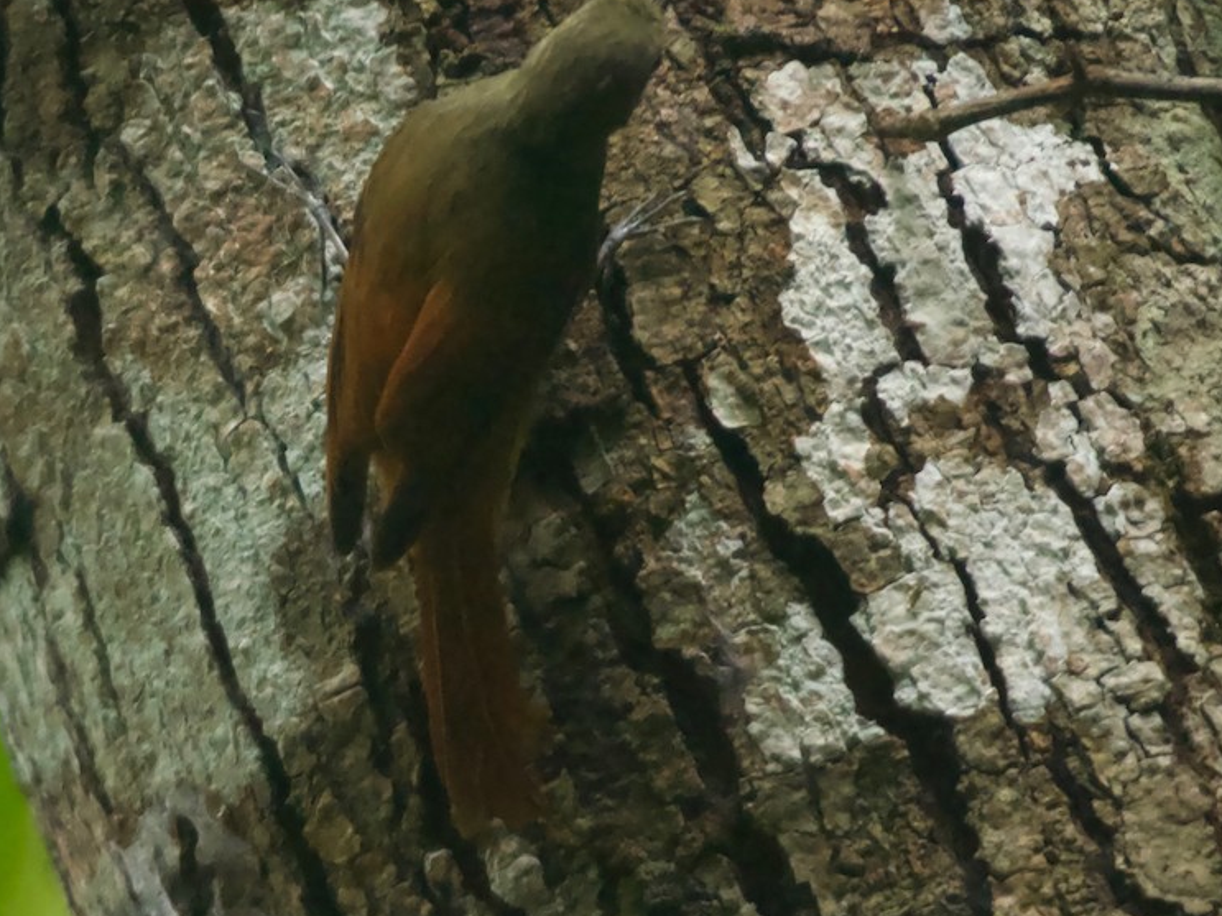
[request] Compute the real length of the bird. Tell me briefly.
[reply] The physical length of the bird comes to roughly 149mm.
[request] Verify: width of the bird > 70mm?
[reply] no
[request] What depth does the camera see the bird at? Answer in a sentence.
[reply] The distance between the camera and the bird comes out to 508mm.
